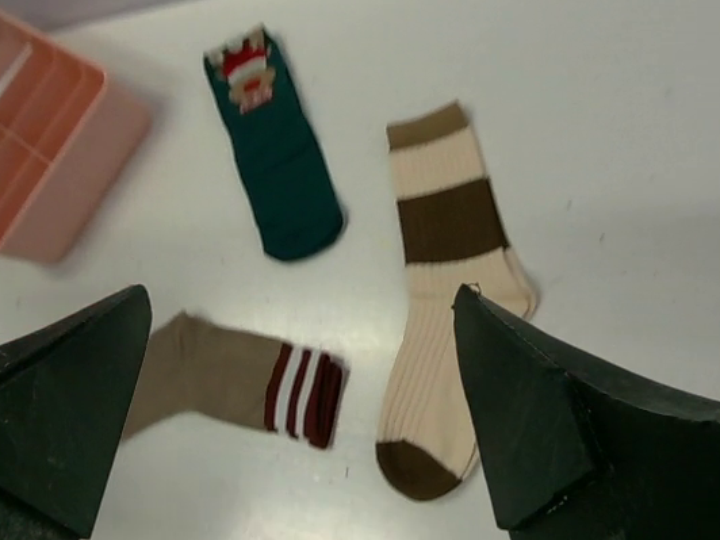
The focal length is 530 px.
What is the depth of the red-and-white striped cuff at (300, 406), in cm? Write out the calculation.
Real size ~ 7.7 cm
Edges: (293, 438), (315, 349)
Size in the image = sqrt((315 - 293)**2 + (438 - 349)**2) = 92 px
Depth = focal length * real size / size in the image = 530 * 7.7 / 92 = 44.4 cm
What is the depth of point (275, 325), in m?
0.489
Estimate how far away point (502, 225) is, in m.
0.435
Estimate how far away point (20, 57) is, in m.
0.659
